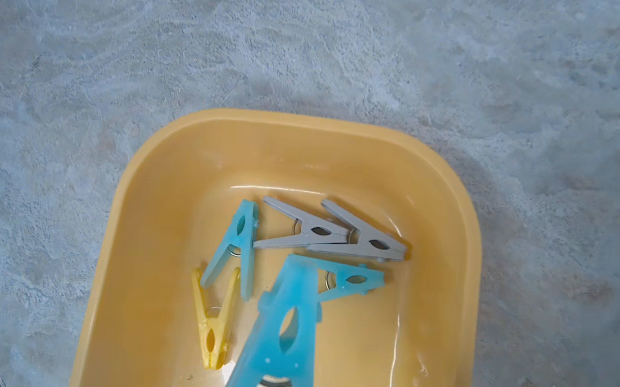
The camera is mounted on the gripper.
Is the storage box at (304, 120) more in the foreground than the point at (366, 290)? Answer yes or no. yes
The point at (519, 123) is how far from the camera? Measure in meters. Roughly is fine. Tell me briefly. In camera coordinates, the point at (519, 123) has a depth of 0.21 meters.
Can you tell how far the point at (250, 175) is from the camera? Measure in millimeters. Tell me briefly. The distance between the lens and the point at (250, 175) is 209 millimeters.
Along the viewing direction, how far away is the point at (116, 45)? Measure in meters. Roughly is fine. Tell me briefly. Relative to the camera, the point at (116, 45) sits at a depth of 0.26 meters.
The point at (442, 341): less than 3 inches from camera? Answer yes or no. no
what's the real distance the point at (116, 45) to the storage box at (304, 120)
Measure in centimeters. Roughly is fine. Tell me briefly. The 3D distance between the point at (116, 45) and the storage box at (304, 120) comes to 19 centimeters.
